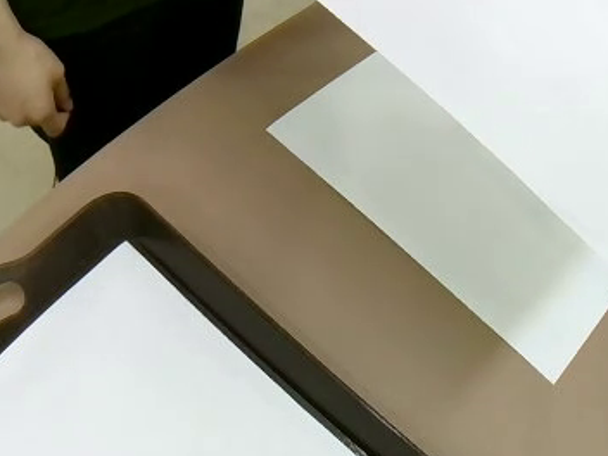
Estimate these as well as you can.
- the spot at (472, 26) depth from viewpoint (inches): 12.9
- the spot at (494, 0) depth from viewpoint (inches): 13.1
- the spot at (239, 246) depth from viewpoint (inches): 17.6
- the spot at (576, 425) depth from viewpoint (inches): 16.1
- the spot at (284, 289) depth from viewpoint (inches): 17.1
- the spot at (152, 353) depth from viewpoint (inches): 15.7
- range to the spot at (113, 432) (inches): 14.6
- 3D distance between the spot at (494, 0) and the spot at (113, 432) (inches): 13.7
